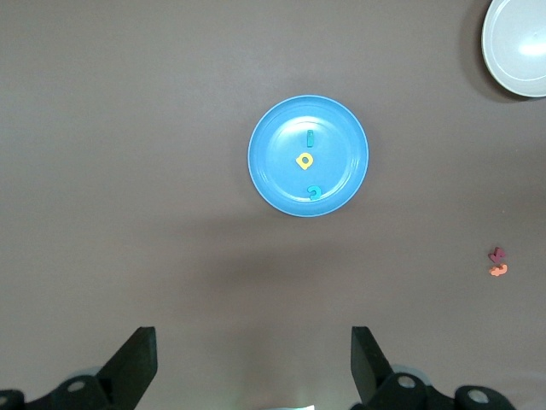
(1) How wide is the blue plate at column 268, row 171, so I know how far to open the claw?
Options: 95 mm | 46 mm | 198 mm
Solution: 198 mm
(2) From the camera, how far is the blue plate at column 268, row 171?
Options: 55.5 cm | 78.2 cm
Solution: 55.5 cm
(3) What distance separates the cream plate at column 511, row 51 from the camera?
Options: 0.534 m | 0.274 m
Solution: 0.534 m
